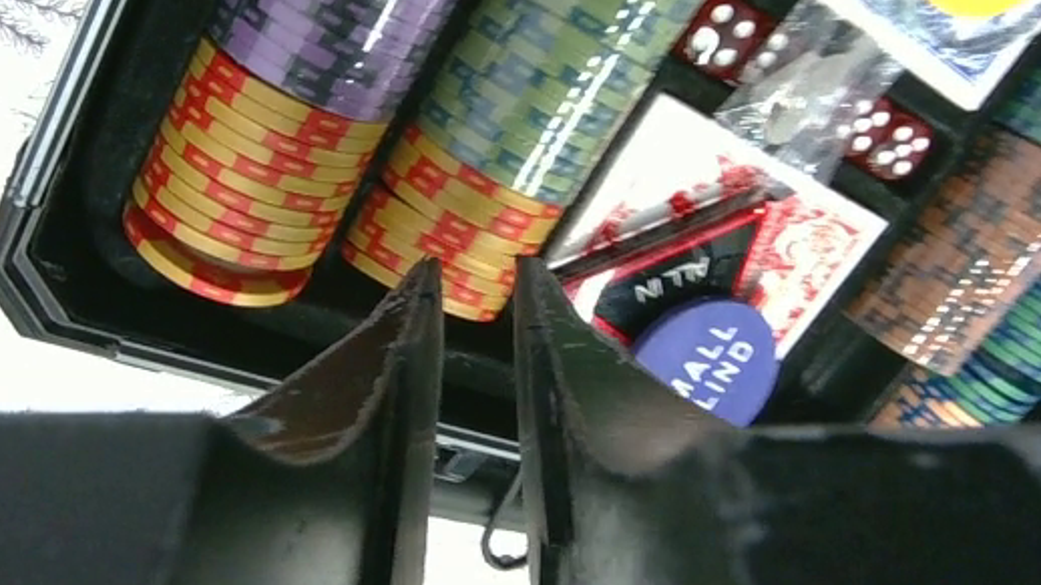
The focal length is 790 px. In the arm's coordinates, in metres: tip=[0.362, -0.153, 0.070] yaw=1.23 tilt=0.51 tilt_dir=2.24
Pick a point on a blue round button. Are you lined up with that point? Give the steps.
Blue round button: pixel (708, 348)
Where the gripper would land: (456, 248)
Gap right in the picture ≈ 0.068 m
Gap up in the picture ≈ -0.044 m
Picture right, in the arm's axes = (cos(yaw), sin(yaw)) = (cos(1.23), sin(1.23)) = (0.334, 0.942)
Picture up, in the arm's axes = (-sin(yaw), cos(yaw)) = (-0.942, 0.334)
Move = gap right · picture right + gap up · picture up = 0.068 · (0.334, 0.942) + (-0.044) · (-0.942, 0.334) = (0.064, 0.049) m
Goal = tip + move = (0.362, -0.153) + (0.064, 0.049) = (0.426, -0.104) m
Distance to move = √(0.064² + 0.049²) = 0.081 m
Lined up (within 0.02 m)? 0.081 ≥ 0.02, so no
